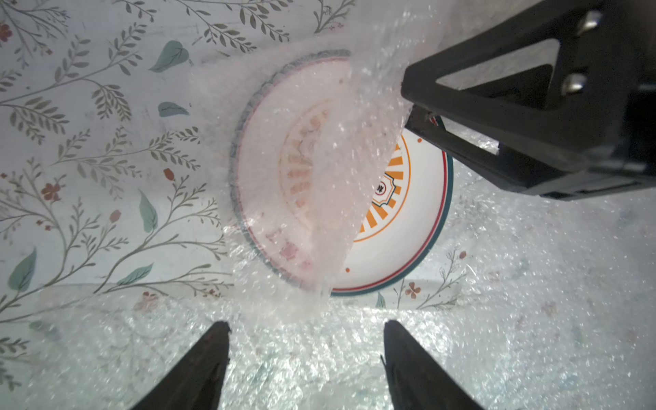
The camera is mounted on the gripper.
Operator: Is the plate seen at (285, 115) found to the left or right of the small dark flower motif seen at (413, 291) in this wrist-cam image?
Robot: Left
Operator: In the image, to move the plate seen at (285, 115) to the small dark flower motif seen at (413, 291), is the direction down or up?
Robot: Down
